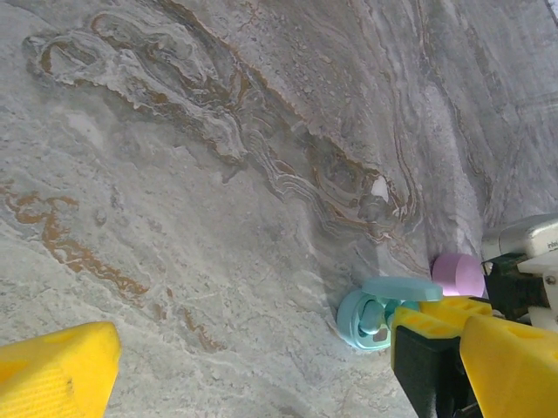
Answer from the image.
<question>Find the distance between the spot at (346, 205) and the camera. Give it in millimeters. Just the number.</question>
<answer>242</answer>
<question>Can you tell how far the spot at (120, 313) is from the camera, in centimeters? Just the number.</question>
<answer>15.1</answer>
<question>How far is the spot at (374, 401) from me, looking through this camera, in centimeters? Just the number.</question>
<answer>25.8</answer>
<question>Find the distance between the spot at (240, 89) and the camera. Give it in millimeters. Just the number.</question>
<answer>190</answer>
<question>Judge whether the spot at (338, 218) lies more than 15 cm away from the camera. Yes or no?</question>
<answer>yes</answer>
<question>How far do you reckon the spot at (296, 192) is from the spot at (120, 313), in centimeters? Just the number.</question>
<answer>11.7</answer>
